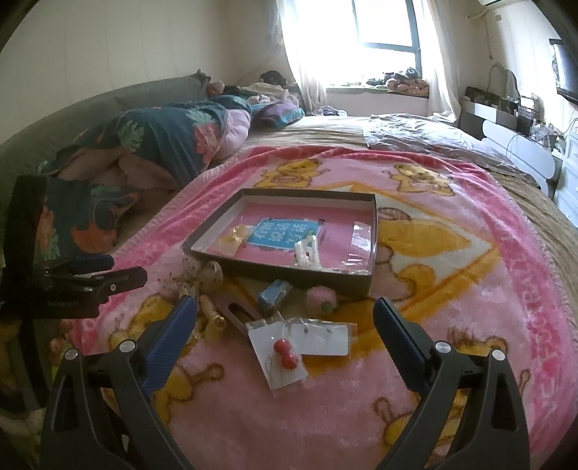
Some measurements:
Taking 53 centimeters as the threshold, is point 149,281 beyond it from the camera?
No

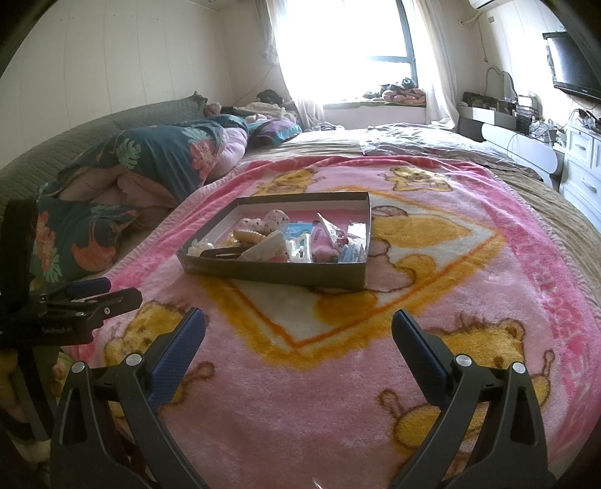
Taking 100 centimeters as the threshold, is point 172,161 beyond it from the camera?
No

